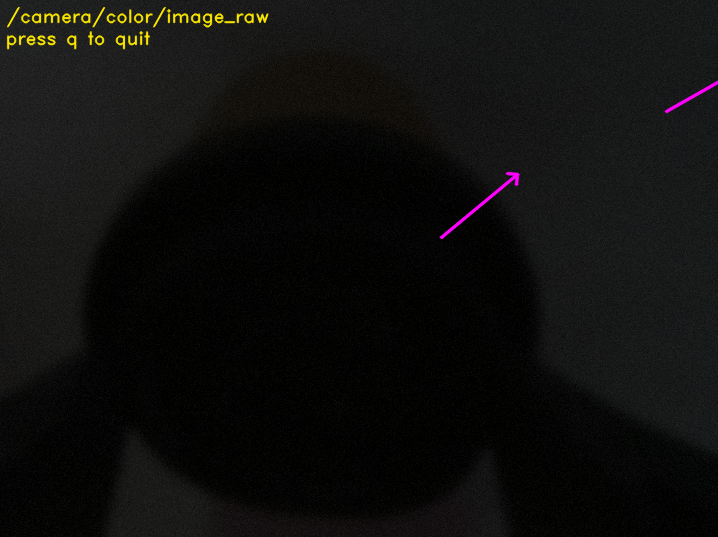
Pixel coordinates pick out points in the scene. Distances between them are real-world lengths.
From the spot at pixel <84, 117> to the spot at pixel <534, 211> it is 16.0 centimeters.
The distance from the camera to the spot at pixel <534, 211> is 28.2 centimeters.
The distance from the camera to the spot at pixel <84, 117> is 24.0 centimeters.
